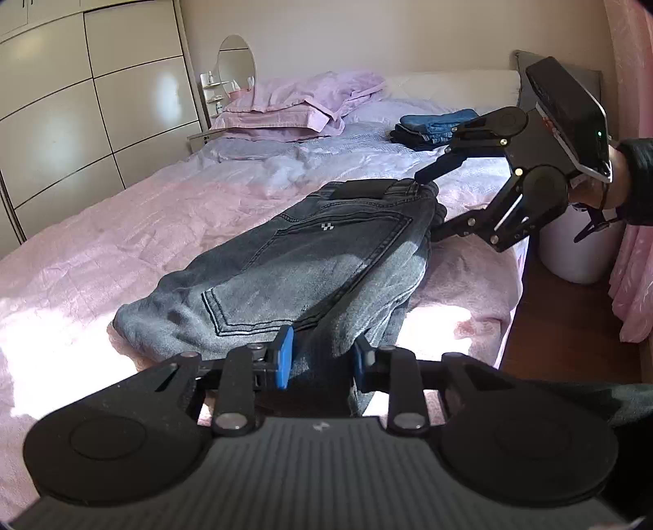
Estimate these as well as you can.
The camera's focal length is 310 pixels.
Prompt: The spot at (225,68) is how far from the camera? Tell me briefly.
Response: Roughly 92.4 inches from the viewpoint.

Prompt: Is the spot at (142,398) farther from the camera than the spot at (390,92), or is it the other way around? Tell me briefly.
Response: Looks like the spot at (390,92).

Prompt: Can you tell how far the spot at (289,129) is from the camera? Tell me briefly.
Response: The depth is 45.3 inches.

